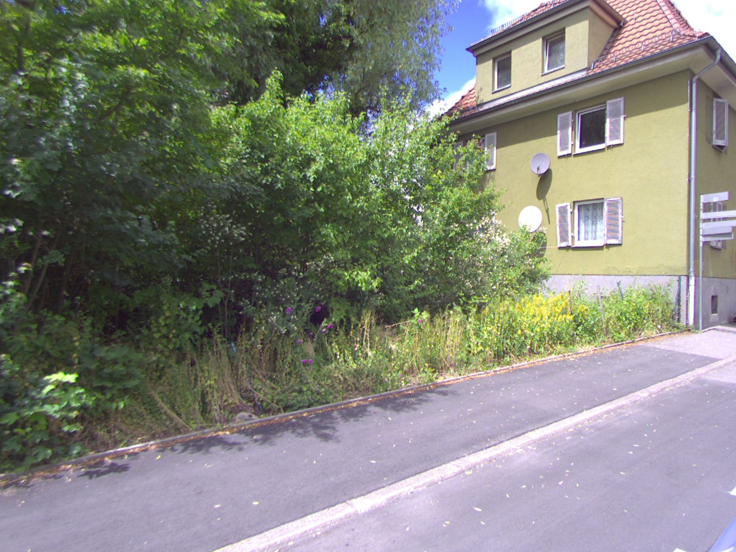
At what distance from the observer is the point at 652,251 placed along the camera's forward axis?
1204cm

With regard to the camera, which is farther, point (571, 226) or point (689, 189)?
point (571, 226)

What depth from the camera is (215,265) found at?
19.9 feet

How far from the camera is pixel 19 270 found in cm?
411

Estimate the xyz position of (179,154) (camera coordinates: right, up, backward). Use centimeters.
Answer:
(-216, 134, -541)

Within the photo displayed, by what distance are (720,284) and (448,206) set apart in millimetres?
9687

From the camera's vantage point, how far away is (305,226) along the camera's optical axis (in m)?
6.56

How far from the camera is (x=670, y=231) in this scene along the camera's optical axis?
11700 millimetres

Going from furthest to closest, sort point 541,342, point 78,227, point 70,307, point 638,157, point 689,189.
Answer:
point 638,157, point 689,189, point 541,342, point 70,307, point 78,227

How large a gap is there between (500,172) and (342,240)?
10.5 metres

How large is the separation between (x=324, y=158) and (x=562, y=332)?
17.7 ft

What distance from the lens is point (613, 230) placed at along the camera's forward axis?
12817 mm

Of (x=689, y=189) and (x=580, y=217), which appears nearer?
(x=689, y=189)

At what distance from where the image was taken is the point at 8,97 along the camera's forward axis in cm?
330

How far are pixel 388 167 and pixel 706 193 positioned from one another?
9.52 metres

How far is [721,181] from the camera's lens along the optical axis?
42.2 ft

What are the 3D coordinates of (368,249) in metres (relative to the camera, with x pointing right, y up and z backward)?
(0.01, 0.39, -7.01)

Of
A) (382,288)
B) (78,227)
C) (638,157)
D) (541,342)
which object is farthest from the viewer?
(638,157)

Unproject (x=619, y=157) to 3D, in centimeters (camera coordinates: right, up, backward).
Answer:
(714, 323, -1275)

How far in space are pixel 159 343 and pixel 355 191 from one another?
3203mm

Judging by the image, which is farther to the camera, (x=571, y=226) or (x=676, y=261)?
(x=571, y=226)

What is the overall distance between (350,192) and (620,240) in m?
9.54

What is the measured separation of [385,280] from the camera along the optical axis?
725 centimetres
